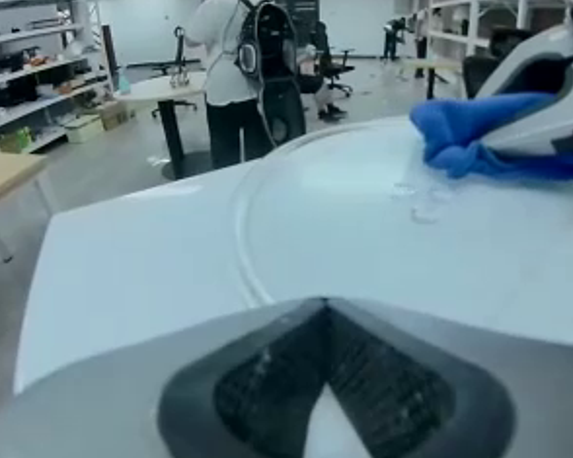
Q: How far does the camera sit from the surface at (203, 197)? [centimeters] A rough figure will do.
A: 20 cm from the camera.
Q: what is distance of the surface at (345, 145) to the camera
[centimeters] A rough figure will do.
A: It's 22 cm away.
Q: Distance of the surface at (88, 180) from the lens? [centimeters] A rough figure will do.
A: The surface at (88, 180) sits about 241 cm away.
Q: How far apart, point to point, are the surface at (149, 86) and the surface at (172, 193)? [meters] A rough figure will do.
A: It's about 2.24 m.
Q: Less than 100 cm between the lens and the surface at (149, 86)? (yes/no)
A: no
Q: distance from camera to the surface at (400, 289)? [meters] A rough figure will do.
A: 0.14 m.
